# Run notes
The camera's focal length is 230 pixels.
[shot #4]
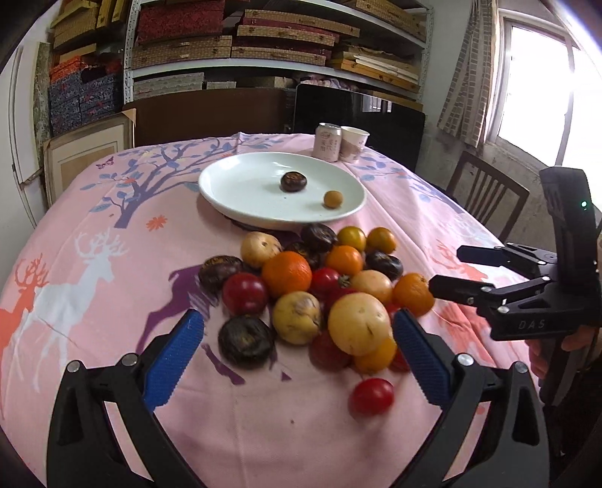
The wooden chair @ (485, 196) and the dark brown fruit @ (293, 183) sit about 860 mm from each other.
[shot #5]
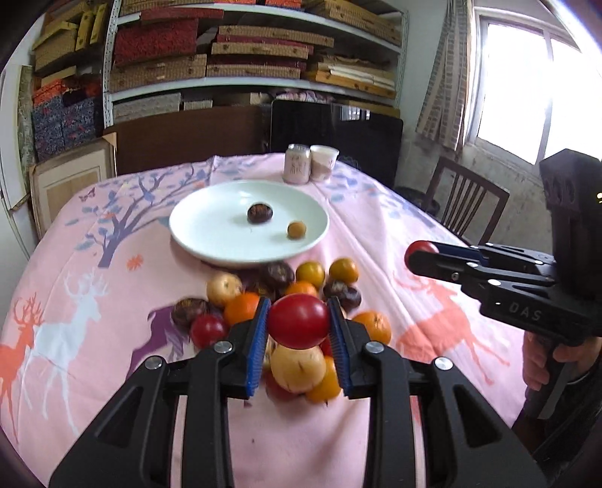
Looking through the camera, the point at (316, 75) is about 1051 mm away.
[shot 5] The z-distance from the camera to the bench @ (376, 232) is 398 mm.
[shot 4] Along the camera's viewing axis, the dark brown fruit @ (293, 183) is 355 mm out.
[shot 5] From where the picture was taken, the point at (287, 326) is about 101 mm away.
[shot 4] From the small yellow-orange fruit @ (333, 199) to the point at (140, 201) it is 312 mm.
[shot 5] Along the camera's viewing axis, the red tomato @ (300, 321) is 101 mm out.
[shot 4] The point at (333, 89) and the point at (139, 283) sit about 1277 mm from each other.
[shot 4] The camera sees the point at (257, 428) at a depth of 119 mm.
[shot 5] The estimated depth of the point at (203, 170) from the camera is 561 mm.
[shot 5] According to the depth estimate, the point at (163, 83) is 799 mm from the camera.
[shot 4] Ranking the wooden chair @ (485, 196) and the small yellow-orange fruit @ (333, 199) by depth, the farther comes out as the wooden chair.
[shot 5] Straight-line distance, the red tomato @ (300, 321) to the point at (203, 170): 576 mm.
